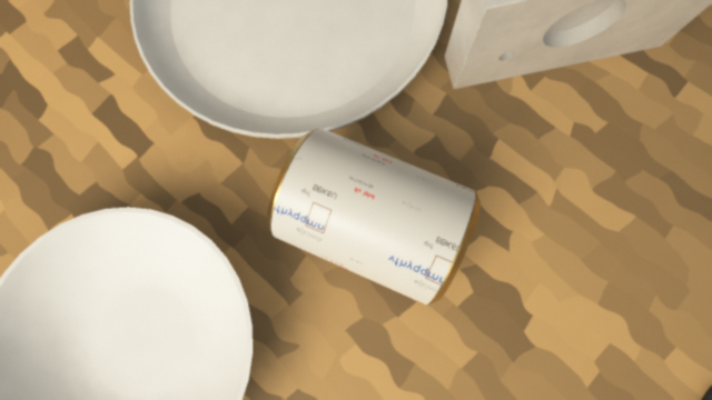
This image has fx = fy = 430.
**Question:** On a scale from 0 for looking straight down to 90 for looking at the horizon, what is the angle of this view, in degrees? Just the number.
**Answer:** 12

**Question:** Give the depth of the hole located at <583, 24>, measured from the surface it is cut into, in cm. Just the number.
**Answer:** 1.1

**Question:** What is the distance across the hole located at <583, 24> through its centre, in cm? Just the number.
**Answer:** 4.7

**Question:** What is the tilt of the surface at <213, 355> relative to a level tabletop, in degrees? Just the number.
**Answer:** 28

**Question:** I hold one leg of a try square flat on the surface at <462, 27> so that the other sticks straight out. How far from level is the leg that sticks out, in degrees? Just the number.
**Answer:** 0

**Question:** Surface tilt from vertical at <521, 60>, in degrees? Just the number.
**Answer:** 0

